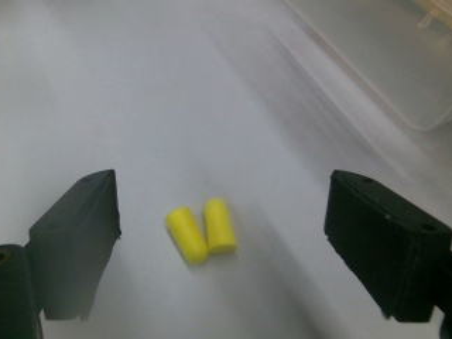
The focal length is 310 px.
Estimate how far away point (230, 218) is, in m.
0.148
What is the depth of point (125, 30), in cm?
21.9
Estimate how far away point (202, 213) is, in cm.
15.0
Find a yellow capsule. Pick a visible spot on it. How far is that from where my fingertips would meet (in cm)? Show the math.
Where the fingertips would meet: at (218, 186), depth ≈ 11.2 cm
Yellow capsule: at (181, 222), depth ≈ 14.0 cm
Forward = object depth - fingertip depth = 14.0 - 11.2 = 2.8 cm
Right of the fingertips ≈ -1.5 cm
Down from the fingertips ≈ 1.8 cm
Total distance = √(forward² + right² + down²) = √(2.8² + (-1.5)² + 1.8²) = 3.7 cm
